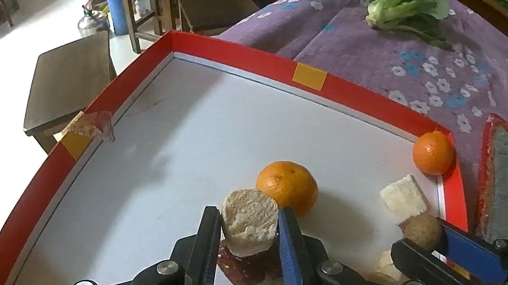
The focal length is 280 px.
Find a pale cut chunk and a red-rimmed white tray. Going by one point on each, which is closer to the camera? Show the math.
Pale cut chunk: at (249, 213), depth ≈ 11.4 cm
Red-rimmed white tray: at (204, 111), depth ≈ 20.1 cm
Comparison: 11.4 < 20.1
Closer to the camera: pale cut chunk
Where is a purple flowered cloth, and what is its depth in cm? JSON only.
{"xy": [317, 27], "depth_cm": 31.3}
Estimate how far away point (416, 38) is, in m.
0.331
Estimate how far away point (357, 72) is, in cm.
27.0
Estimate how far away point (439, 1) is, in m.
0.334
